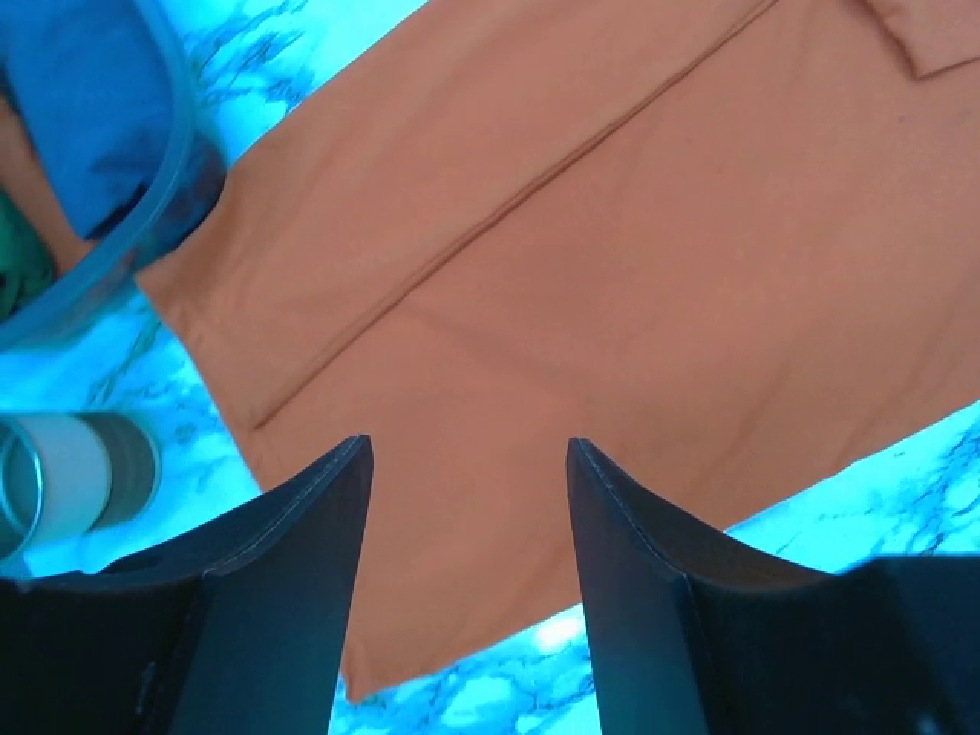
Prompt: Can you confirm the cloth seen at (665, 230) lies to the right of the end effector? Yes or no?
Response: yes

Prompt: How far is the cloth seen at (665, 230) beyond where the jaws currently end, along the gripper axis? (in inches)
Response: 6.6 in

